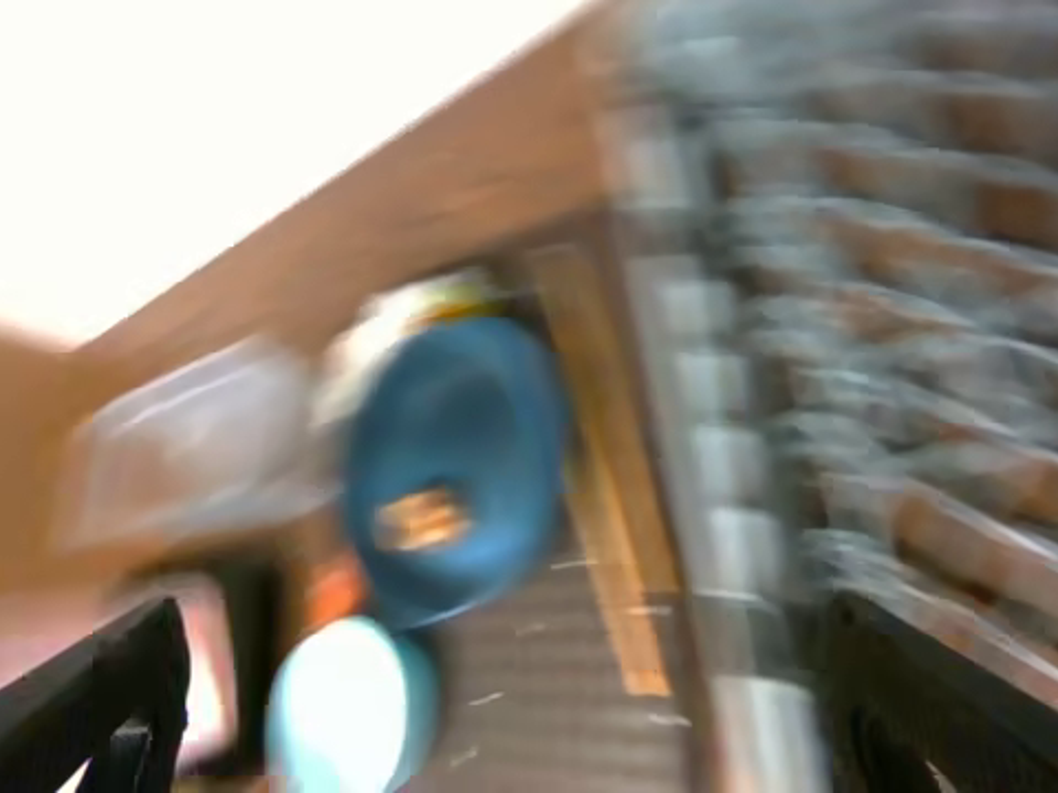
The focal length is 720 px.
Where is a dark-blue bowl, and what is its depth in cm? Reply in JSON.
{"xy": [459, 428], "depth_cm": 51.8}
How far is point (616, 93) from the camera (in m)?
0.51
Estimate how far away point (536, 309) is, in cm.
50.2
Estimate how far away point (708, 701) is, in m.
0.36
